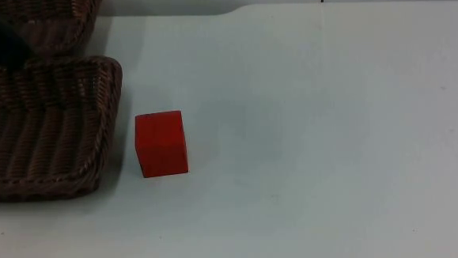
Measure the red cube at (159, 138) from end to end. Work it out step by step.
Actual size ≈ 6.5 cm
Edges: (156, 113), (164, 175)
Apparent size = √((164 - 156)² + (175 - 113)²) = 63 px
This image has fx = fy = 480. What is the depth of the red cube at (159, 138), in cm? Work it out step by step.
Distance from the camera = focal length · actual size / apparent size = 480 · 6.5 / 63 = 49.5 cm
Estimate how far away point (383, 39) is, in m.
0.652
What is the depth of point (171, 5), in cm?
74.2
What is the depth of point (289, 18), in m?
0.697
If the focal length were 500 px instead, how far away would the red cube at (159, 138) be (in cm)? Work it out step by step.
Distance from the camera = focal length · actual size / apparent size = 500 · 6.5 / 63 = 51.6 cm
